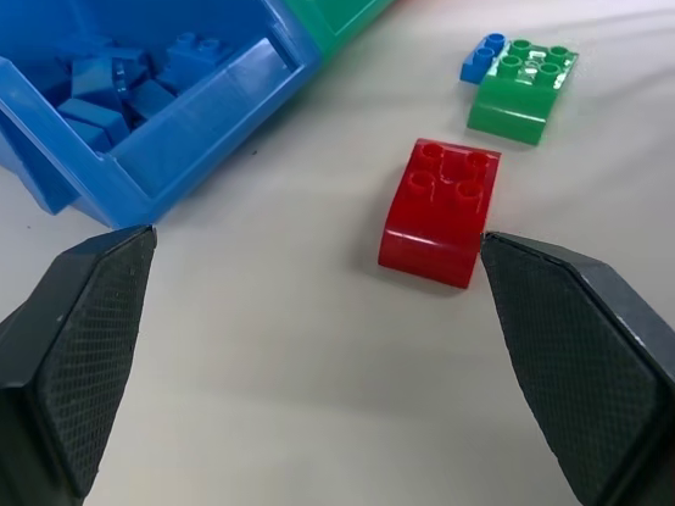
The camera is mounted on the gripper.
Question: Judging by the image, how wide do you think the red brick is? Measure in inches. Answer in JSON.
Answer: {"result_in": 1.2}

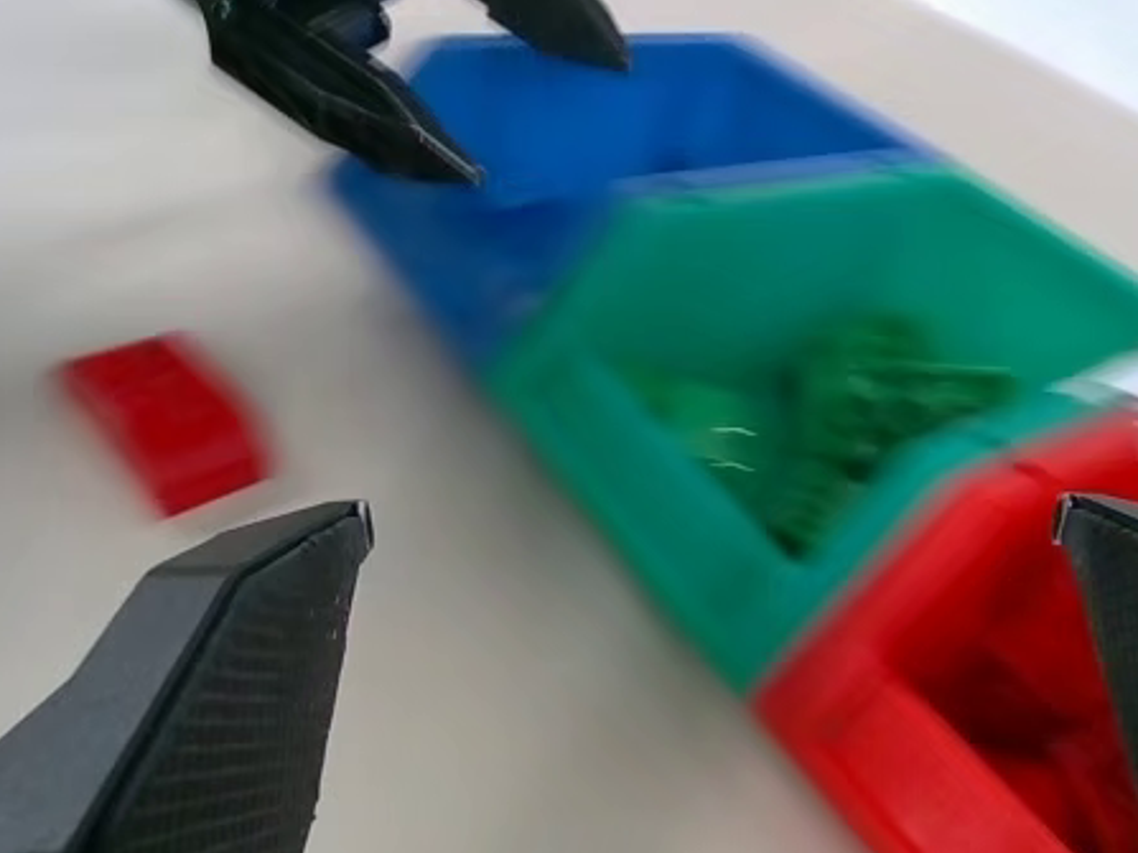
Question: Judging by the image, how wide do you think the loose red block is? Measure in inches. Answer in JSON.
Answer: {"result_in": 1.3}

